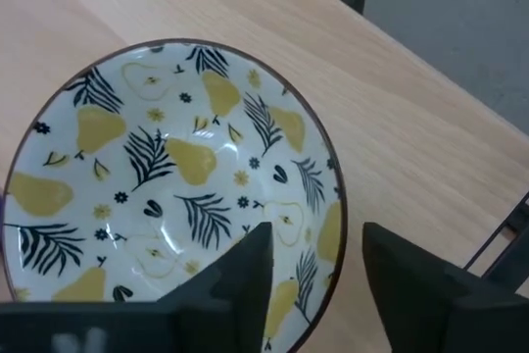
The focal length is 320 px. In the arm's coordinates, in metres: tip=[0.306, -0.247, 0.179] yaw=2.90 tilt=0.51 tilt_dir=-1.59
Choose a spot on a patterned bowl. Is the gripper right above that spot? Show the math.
Patterned bowl: pixel (175, 151)
Spot straight below the gripper: (318, 231)
Offset right in the image ≈ -0.066 m
Offset up in the image ≈ 0.034 m
Image right, in the arm's axes = (cos(yaw), sin(yaw)) = (cos(2.90), sin(2.90)) = (-0.971, 0.239)
Image up, in the arm's axes = (-sin(yaw), cos(yaw)) = (-0.239, -0.971)
Move = offset right × image right + offset up × image up = -0.066 × (-0.971, 0.239) + 0.034 × (-0.239, -0.971) = (0.056, -0.049) m
Goal = tip + move = (0.306, -0.247) + (0.056, -0.049) = (0.362, -0.296) m
Distance to move = √(0.056² + (-0.049)²) = 0.074 m
Lined up (within 0.02 m)? 0.074 ≥ 0.02, so no
